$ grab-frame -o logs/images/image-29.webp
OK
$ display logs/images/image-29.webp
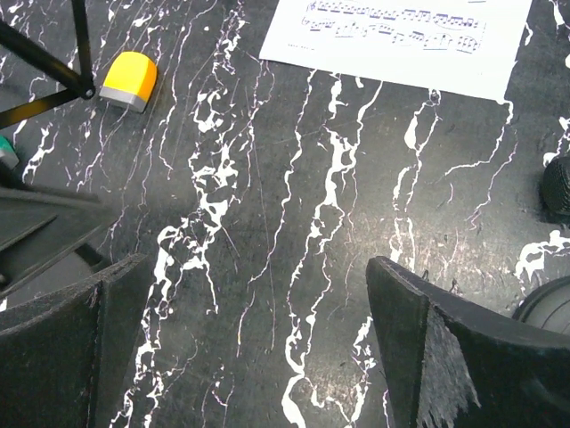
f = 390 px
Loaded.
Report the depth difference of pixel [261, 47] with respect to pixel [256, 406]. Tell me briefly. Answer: Roughly 6.3 cm farther from the camera.
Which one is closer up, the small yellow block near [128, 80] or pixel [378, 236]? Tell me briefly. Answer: Pixel [378, 236].
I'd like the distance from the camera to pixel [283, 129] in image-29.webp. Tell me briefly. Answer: 33.9 cm or so.
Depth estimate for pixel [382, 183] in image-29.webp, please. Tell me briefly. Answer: That's 30.8 cm.
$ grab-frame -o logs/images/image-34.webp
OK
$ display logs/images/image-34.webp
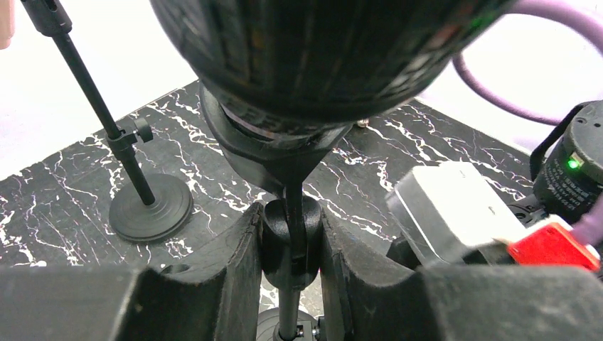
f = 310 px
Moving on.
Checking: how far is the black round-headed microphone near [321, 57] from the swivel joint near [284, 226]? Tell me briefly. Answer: 7.3 cm
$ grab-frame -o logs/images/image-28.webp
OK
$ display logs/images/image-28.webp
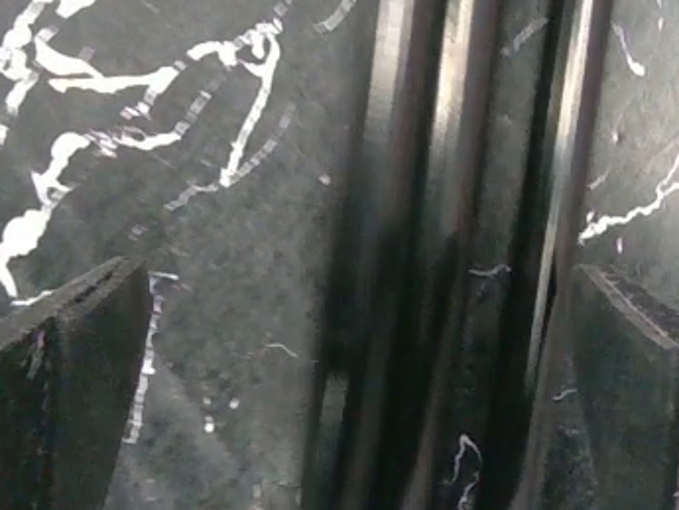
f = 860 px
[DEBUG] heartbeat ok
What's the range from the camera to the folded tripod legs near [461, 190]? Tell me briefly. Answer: Looks like 17.9 cm.
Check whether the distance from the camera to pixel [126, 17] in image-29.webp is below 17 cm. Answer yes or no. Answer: no
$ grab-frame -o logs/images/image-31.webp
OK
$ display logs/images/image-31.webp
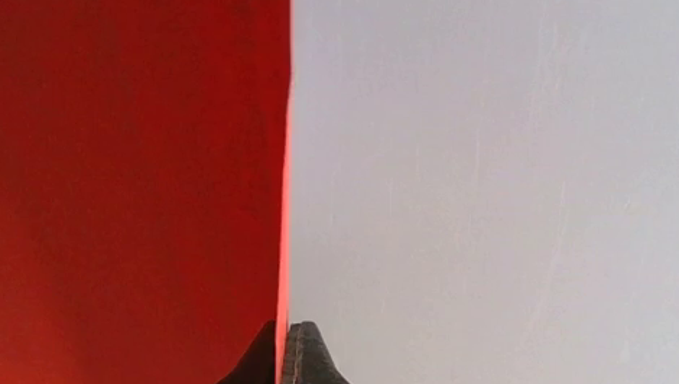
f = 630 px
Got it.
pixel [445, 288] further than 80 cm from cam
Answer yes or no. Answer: no
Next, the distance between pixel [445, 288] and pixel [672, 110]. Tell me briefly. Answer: ~23.3 cm
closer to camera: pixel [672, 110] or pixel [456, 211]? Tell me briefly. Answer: The nearer one is pixel [672, 110].
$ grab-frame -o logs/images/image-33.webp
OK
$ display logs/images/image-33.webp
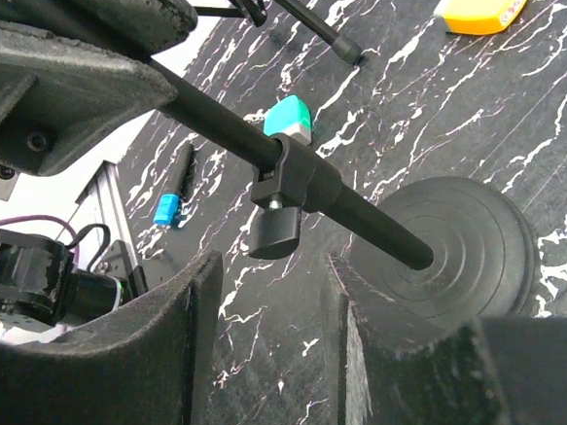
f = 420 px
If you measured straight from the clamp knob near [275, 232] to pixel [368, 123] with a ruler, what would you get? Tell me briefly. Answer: It comes to 22.1 cm.
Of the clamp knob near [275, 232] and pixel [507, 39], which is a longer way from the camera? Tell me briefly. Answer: Farther: pixel [507, 39]
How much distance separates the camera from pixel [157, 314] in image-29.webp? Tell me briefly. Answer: The depth is 33.4 cm.
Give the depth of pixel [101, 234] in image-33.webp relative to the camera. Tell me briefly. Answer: Somewhere near 60.8 cm.
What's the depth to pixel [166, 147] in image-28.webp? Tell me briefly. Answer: Roughly 21.7 cm.
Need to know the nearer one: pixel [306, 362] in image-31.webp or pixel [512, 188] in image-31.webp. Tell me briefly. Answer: Pixel [306, 362] in image-31.webp is in front.
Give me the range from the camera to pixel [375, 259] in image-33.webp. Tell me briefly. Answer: I'd estimate 26.7 cm.
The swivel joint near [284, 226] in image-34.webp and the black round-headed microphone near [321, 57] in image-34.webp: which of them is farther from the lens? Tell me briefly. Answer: Probably the swivel joint.
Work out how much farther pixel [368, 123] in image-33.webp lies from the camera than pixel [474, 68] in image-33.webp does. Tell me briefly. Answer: 5.0 cm, approximately.
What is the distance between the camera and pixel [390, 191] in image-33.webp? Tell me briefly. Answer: Around 29.7 cm.
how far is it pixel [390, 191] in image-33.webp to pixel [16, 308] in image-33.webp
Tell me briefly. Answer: It comes to 35.1 cm.
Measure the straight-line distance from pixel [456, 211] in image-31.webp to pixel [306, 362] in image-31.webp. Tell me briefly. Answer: 45.6 cm
